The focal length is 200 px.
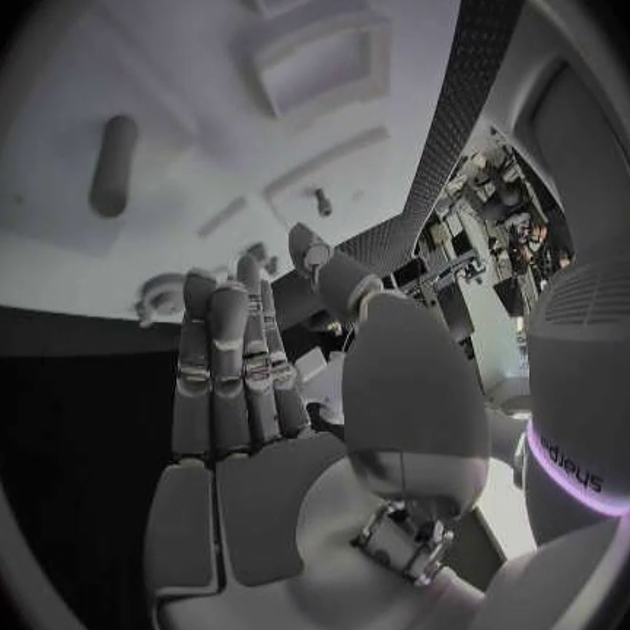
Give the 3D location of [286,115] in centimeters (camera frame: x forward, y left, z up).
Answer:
(9.5, 1.7, 9.7)

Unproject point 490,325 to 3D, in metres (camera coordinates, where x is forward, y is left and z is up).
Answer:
(2.728, -3.250, -0.143)

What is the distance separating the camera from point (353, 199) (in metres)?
0.196

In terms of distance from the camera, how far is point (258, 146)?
0.107 meters

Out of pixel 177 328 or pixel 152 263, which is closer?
pixel 152 263

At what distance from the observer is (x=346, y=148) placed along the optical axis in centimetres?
13.2

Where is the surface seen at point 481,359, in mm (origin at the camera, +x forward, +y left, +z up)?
(2904, -3231, -672)

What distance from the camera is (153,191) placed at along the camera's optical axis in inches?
3.59

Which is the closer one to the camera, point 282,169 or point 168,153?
point 168,153

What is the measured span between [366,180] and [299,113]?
10.0 centimetres

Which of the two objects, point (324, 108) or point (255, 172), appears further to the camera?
point (255, 172)

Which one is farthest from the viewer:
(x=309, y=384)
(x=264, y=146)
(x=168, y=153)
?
(x=309, y=384)

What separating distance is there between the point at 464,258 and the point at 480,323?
2722mm

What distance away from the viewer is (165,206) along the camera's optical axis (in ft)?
0.349

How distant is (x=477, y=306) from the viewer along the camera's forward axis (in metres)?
2.850

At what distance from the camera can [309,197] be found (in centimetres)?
16.6

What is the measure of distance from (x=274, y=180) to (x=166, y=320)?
231mm

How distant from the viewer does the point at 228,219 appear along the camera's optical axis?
15.2 cm

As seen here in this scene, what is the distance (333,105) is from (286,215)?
9.3 cm

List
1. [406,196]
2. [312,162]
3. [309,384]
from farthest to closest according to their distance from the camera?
[309,384] → [406,196] → [312,162]

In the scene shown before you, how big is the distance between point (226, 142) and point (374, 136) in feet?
0.365

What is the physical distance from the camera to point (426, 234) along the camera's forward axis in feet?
4.097

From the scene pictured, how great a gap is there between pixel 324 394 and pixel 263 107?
304 millimetres
